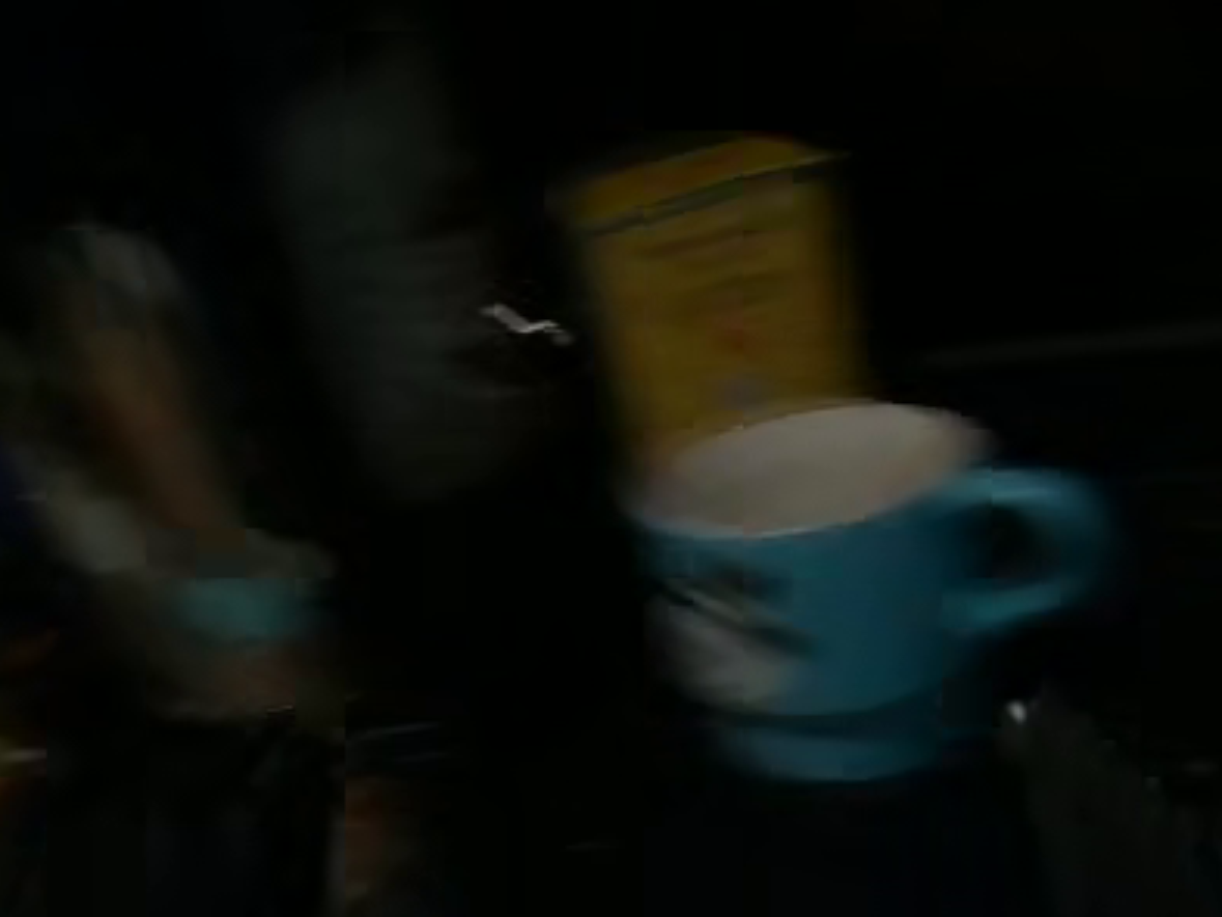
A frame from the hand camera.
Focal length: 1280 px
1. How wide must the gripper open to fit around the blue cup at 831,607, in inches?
Roughly 4.7in.
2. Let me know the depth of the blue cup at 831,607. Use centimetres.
Roughly 31.3cm.
